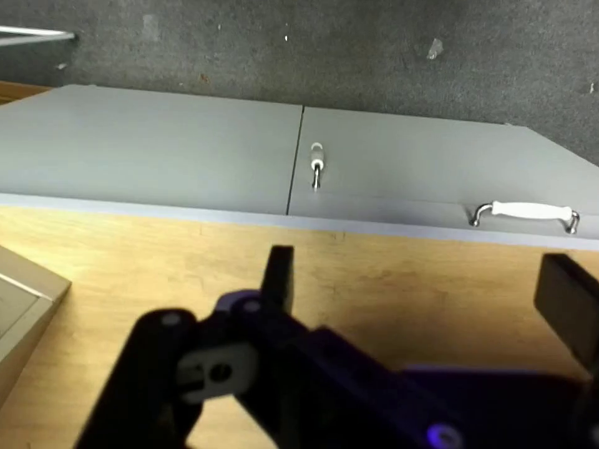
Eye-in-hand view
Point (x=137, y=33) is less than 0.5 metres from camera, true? No.
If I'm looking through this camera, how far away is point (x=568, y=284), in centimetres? Roughly 13.5 centimetres.
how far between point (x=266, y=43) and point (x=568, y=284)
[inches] Roughly 42.6 inches.
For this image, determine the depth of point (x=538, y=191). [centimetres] Roughly 63.6 centimetres.
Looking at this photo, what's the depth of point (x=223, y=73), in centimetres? Roughly 113.7 centimetres.
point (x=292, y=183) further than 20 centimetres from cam Yes.
